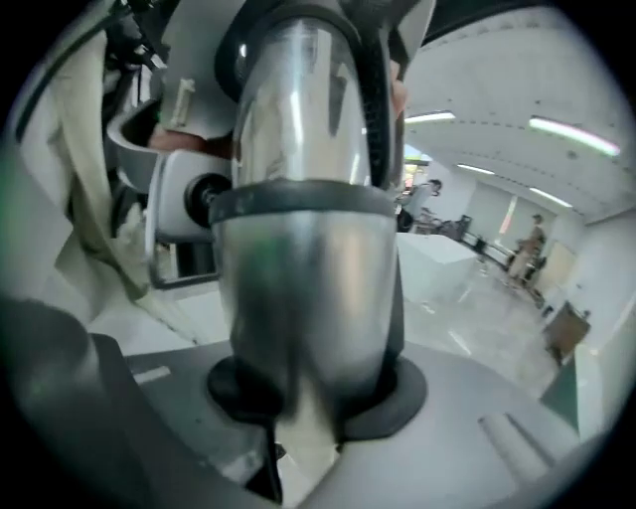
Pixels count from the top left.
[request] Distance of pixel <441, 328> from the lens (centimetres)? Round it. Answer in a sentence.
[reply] Relative to the camera, pixel <441, 328> sits at a depth of 114 centimetres.
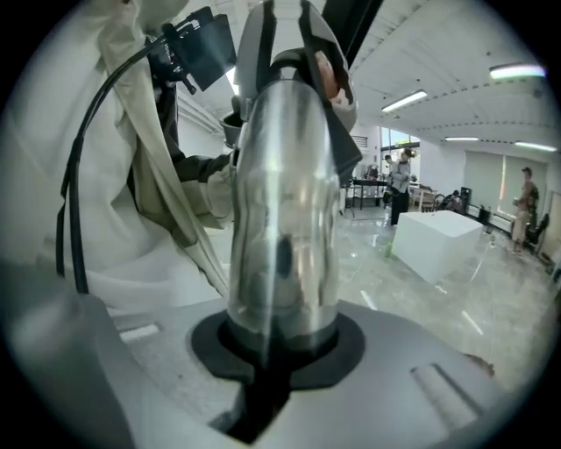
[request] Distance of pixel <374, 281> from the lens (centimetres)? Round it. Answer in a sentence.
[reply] Relative to the camera, pixel <374, 281> sits at a depth of 108 centimetres.
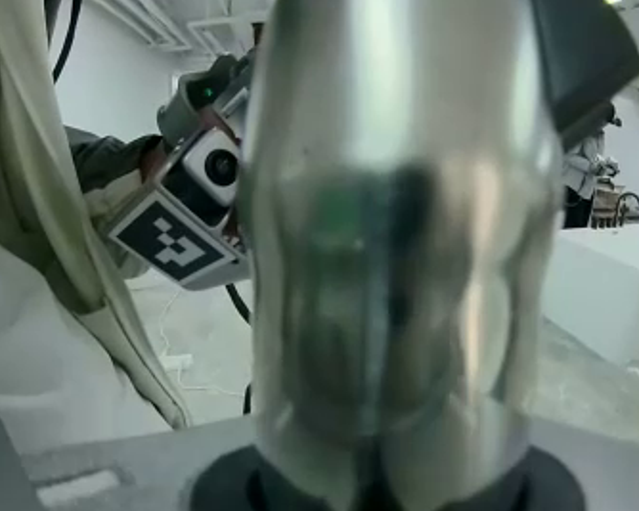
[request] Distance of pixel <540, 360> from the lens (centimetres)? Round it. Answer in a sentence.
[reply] Relative to the camera, pixel <540, 360> sits at a depth of 112 centimetres.
